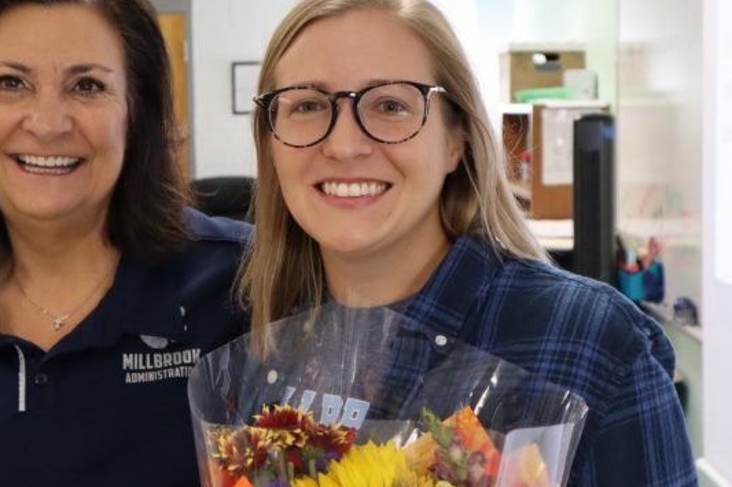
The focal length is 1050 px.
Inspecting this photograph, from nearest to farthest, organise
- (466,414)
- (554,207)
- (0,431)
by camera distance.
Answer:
(466,414)
(0,431)
(554,207)

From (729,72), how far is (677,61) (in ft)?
3.95

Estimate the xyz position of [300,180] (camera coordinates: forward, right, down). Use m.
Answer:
(1.12, -0.07, -0.07)

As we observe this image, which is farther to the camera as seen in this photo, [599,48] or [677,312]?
[599,48]

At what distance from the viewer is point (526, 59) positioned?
517 centimetres

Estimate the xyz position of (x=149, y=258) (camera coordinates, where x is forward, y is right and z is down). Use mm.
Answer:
(1428, -299, 21)

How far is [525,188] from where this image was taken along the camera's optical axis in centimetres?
469

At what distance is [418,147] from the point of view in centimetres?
111

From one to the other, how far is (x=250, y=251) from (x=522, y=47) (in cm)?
397

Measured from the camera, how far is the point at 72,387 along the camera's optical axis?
4.33 ft

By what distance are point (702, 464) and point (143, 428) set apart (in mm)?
2002

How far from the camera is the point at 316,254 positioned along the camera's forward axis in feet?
4.06

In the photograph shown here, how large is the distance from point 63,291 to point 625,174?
3282 mm

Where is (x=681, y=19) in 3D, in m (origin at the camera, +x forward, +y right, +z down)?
(3.58, 1.06, -0.75)

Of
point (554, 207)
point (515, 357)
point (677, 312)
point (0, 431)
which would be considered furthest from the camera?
point (554, 207)

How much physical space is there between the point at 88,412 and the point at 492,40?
6.16 metres

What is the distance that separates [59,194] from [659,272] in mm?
2854

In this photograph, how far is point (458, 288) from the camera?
1.10 m

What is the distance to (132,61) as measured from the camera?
1.42m

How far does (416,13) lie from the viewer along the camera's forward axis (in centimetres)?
113

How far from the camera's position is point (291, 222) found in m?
1.24

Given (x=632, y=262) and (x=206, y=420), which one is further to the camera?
(x=632, y=262)
